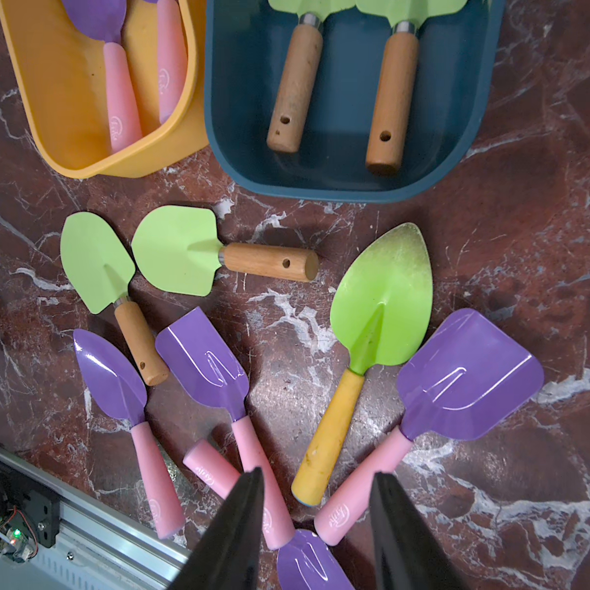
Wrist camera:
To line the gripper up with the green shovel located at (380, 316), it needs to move 5 cm to the right.
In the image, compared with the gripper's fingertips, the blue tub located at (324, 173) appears higher.
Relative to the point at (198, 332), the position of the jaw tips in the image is lower.
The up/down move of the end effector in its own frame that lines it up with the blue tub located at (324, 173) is 5 cm up.
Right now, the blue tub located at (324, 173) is 21 cm from the gripper tips.
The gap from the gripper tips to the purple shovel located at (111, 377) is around 34 cm.
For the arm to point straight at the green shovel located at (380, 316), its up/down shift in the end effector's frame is 4 cm down.
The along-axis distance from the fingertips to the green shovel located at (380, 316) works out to 16 cm.
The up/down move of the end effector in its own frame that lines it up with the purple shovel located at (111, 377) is 14 cm down.
